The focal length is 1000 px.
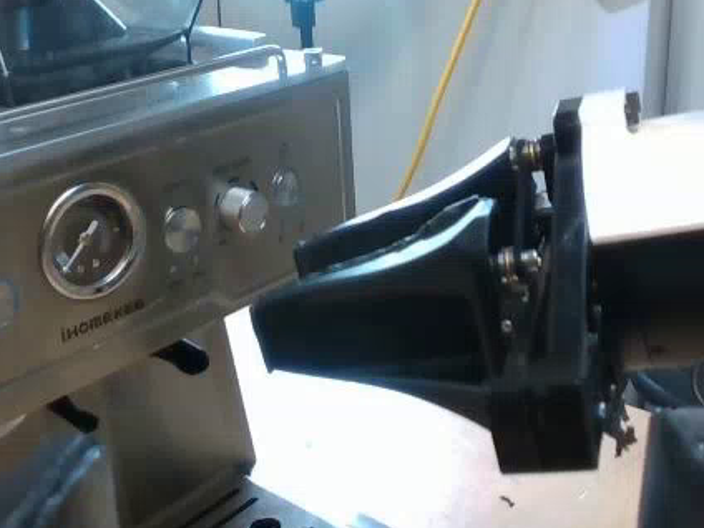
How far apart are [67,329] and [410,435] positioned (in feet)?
1.389

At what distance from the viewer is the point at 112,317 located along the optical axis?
39.6 cm

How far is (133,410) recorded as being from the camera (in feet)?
1.823

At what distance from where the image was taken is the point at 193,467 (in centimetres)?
60.2

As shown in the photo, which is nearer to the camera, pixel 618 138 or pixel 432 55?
pixel 618 138

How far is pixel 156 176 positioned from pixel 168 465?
24.3cm

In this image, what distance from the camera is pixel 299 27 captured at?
4.380 feet

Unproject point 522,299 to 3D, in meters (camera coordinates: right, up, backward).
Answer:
(0.039, -0.008, -0.234)

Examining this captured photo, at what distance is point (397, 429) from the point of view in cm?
77.0

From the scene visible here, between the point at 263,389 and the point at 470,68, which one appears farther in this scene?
the point at 470,68

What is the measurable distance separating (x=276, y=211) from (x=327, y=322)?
0.625 ft

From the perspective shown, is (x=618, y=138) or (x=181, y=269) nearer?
(x=618, y=138)

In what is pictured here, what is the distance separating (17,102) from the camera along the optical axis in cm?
41.7

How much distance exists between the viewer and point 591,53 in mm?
1381

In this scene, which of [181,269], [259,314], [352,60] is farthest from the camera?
[352,60]

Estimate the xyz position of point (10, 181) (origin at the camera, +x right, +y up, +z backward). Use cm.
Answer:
(-11.8, 2.8, -35.0)

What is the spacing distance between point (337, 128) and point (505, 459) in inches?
11.70

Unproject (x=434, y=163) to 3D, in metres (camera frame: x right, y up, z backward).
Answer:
(0.133, 0.163, -1.632)

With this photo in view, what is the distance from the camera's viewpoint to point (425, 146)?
1.627 meters

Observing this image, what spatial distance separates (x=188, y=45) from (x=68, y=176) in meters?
0.135

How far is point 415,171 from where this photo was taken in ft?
5.454

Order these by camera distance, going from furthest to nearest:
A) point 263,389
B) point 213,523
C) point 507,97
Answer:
point 507,97, point 263,389, point 213,523

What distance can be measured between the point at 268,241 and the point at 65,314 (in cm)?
10.6
